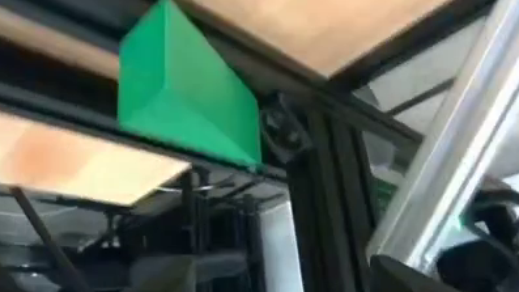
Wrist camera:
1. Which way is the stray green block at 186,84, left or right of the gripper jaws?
Left
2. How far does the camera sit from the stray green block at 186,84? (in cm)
13.2 cm
